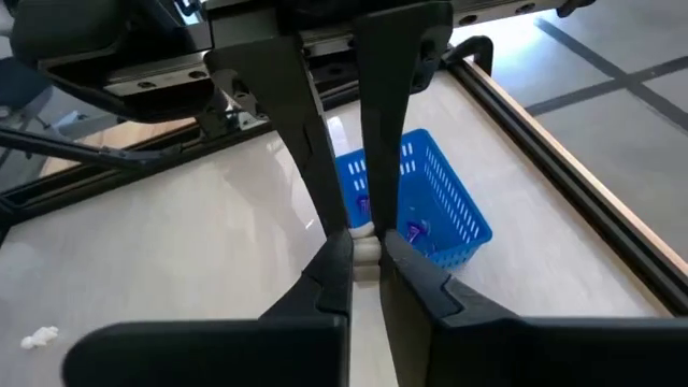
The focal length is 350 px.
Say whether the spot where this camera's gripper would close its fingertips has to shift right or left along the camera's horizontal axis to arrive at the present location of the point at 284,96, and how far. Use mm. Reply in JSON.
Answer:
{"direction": "left", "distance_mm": 29}

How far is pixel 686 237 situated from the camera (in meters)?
1.102

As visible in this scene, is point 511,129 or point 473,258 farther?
point 511,129

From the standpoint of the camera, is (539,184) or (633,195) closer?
(539,184)

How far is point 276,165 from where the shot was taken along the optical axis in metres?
0.495

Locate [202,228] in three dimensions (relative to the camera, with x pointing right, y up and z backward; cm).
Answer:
(-18.1, -4.8, -45.1)

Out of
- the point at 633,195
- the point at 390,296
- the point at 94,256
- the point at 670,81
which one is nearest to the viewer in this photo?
the point at 390,296

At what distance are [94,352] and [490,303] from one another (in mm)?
61

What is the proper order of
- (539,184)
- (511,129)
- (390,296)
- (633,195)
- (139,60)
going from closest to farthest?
1. (390,296)
2. (139,60)
3. (539,184)
4. (511,129)
5. (633,195)

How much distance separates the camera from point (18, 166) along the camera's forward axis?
24.60 inches

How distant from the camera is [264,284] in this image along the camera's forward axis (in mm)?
378

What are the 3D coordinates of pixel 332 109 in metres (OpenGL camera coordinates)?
(-0.015, 0.128, -0.547)

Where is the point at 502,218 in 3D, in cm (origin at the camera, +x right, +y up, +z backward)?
(16.6, -2.8, -36.0)

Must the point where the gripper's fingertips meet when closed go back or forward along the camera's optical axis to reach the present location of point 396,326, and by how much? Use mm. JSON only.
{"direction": "back", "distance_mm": 25}

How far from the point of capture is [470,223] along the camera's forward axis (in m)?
0.321

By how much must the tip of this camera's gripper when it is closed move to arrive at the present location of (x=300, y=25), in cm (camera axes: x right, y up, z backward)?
(-2.5, 7.5, -0.9)

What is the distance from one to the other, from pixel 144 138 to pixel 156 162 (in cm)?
10.1

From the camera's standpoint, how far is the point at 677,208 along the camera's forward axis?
1.168m

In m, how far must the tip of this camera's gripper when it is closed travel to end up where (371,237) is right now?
0.005

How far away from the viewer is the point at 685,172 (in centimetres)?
124.3

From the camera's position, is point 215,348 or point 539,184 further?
point 539,184

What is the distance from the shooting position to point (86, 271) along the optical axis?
17.72 inches

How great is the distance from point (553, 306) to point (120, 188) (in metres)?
0.595

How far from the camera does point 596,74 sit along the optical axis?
5.419 ft

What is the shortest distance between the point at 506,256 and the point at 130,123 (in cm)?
67.3

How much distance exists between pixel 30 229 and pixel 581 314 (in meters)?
0.725

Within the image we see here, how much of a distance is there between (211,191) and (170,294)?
0.151m
